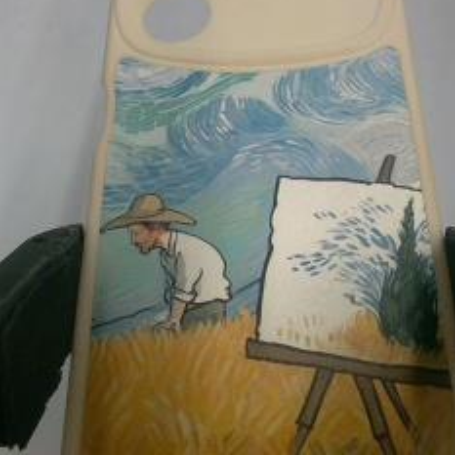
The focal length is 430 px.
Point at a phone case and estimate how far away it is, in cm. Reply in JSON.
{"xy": [266, 336], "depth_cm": 7.5}
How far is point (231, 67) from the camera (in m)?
0.095
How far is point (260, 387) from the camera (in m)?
0.072
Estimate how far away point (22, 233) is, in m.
0.225
